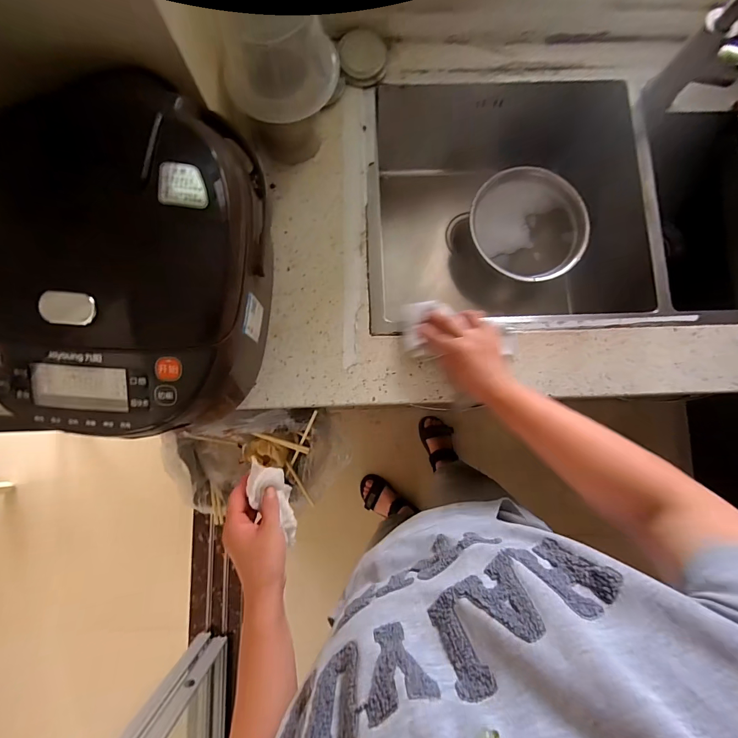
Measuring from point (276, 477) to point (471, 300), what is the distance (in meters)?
0.608

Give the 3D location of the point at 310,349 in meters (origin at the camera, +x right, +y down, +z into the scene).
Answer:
(-0.084, -0.028, 0.546)

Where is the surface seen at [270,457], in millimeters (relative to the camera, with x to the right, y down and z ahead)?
(-174, 157, 669)

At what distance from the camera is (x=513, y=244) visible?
0.717 m

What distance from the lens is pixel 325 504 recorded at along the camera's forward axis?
50.26 inches

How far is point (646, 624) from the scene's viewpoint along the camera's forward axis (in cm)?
20.4

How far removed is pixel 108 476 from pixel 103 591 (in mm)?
488

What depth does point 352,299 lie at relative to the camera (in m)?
0.552

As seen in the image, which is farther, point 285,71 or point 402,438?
point 402,438

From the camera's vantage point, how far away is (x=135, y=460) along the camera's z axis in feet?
4.844

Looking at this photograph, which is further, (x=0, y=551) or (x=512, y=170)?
(x=0, y=551)

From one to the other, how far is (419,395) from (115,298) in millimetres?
391

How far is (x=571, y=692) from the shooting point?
0.188 meters

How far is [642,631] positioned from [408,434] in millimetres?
1156

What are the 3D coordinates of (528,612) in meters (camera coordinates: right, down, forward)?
(0.097, 0.148, 0.230)

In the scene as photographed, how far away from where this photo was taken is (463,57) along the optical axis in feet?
1.965

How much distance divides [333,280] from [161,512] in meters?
1.527

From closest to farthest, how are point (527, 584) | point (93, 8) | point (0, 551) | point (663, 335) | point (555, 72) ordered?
point (527, 584), point (93, 8), point (663, 335), point (555, 72), point (0, 551)

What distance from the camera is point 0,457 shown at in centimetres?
127.2

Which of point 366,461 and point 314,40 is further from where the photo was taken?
point 366,461

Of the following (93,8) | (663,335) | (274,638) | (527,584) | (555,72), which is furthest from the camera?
(555,72)

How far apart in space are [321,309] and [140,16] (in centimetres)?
39.6

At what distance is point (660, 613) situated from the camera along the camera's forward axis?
0.202m
